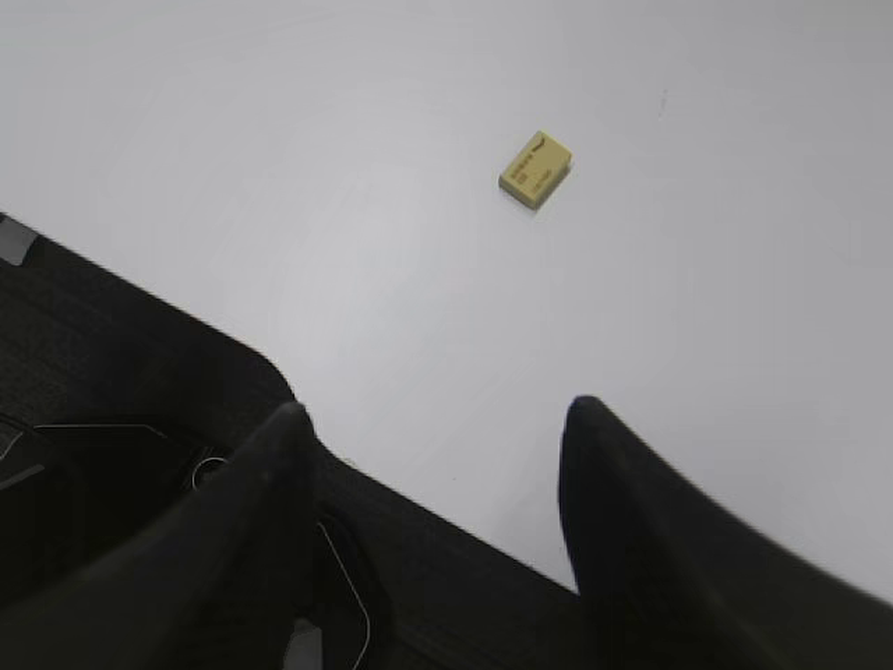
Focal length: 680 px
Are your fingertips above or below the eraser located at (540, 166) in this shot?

Below

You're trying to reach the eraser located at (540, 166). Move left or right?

Right

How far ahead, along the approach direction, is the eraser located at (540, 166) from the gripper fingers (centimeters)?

22.8cm

